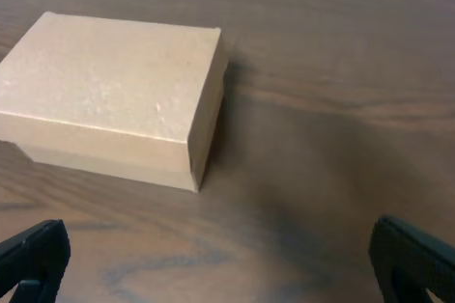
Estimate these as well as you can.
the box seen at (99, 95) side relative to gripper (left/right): Left
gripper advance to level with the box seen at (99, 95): 17.4 cm
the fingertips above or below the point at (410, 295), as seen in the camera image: Above
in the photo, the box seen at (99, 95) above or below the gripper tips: Above
